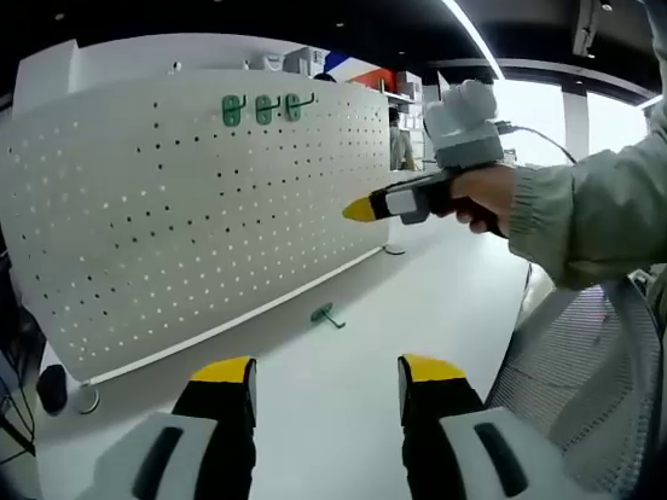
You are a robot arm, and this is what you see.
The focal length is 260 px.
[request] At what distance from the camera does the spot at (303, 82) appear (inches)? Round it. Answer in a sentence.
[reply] From where the picture was taken, the spot at (303, 82) is about 14 inches away.
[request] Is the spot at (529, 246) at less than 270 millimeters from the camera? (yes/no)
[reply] yes
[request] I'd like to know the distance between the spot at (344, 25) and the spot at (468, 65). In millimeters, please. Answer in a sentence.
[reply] A string stretched from the spot at (344, 25) to the spot at (468, 65) would measure 2740 millimeters.
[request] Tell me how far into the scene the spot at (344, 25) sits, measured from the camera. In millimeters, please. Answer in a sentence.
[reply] Seen from the camera, the spot at (344, 25) lies at a depth of 2450 millimeters.
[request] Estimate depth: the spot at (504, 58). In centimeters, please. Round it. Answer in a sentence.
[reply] From the viewpoint of this photo, the spot at (504, 58) is 278 centimeters away.
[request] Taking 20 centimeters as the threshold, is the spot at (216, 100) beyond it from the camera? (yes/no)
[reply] yes
